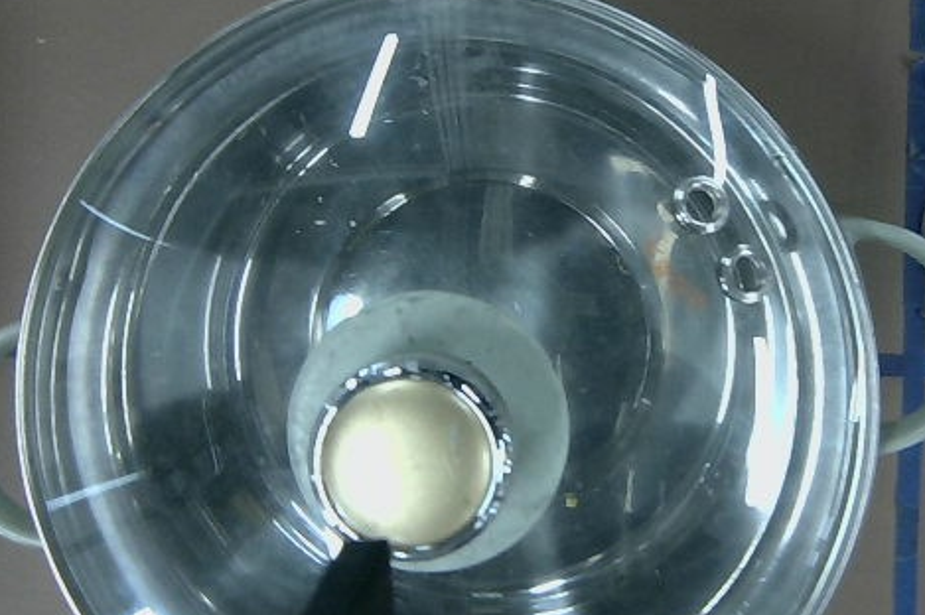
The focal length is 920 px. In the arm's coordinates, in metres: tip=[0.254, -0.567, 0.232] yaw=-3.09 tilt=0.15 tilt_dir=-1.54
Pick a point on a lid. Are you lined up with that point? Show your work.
Lid: at (448, 271)
Going straight down, the gripper lands at: (628, 391)
Gap right in the image: about -0.069 m
Gap up in the image: about 0.048 m
Image right, in the arm's axes = (cos(yaw), sin(yaw)) = (cos(-3.09), sin(-3.09)) = (-0.999, -0.052)
Image up, in the arm's axes = (-sin(yaw), cos(yaw)) = (0.052, -0.999)
Move = gap right * image right + gap up * image up = -0.069 * (-0.999, -0.052) + 0.048 * (0.052, -0.999) = (0.071, -0.044) m
New position = tip + move = (0.254, -0.567) + (0.071, -0.044) = (0.325, -0.611) m
Distance to move = sqrt(0.071^2 + (-0.044)^2) = 0.084 m
Lined up (within 0.02 m)? 0.084 >= 0.02, so no
